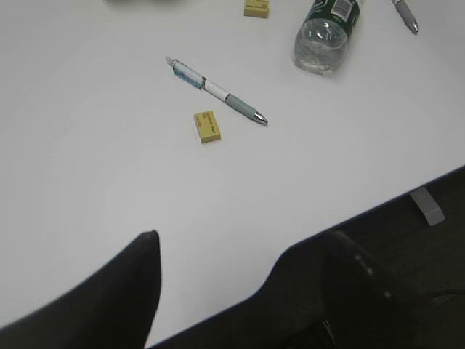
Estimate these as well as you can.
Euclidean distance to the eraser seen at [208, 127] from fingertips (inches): 10.6
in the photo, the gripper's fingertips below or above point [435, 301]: above
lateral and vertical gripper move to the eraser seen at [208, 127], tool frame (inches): 1.2 to the left; 1.2 down
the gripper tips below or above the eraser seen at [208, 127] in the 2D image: below
